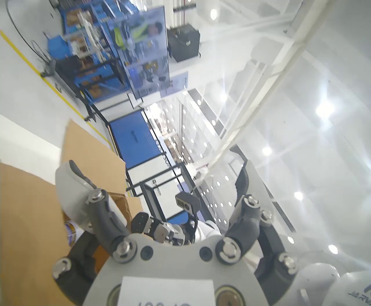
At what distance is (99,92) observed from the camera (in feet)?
9.006

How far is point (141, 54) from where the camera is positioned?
2.215m

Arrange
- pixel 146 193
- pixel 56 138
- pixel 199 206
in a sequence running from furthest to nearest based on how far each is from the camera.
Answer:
1. pixel 56 138
2. pixel 146 193
3. pixel 199 206

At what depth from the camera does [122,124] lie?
3.621 metres

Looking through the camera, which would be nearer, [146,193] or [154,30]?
[146,193]

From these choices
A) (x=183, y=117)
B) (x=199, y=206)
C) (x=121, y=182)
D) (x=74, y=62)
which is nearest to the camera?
(x=199, y=206)

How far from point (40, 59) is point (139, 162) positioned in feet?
7.873

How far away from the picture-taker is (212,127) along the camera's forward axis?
6161 mm

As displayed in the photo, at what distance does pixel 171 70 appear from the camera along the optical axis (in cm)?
311.6

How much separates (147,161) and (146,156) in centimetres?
12.3

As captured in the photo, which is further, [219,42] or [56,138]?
[219,42]

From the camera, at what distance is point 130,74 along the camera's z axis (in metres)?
2.385

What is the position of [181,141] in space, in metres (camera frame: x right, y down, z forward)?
(0.183, -0.701, 6.827)

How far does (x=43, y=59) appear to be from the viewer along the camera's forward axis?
177.0 centimetres

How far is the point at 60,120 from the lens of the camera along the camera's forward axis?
171.2 centimetres

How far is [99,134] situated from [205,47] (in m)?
3.232

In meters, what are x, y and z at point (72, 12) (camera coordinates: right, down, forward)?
(-2.825, -3.865, 3.309)

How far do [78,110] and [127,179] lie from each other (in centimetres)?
172.9

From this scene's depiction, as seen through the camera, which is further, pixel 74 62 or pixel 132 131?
pixel 132 131

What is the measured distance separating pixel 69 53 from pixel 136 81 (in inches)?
46.70

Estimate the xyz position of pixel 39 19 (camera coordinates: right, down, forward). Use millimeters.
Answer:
(-2336, -2319, 1973)

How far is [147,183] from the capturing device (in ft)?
10.411

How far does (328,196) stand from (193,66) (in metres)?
5.260
